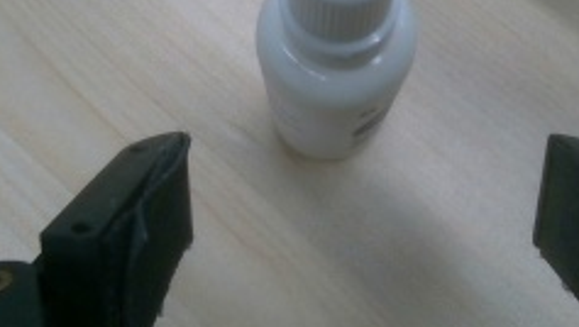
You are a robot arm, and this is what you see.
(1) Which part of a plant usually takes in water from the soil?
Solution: The roots
(2) i need the depth for pixel 42,198
Measure in cm.
Solution: Relative to the camera, pixel 42,198 sits at a depth of 14.5 centimetres.
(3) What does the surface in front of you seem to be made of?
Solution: It seems to be made of light-coloured wood.
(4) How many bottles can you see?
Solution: I can see one bottle.
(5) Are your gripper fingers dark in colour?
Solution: Yes, my gripper fingers are dark.
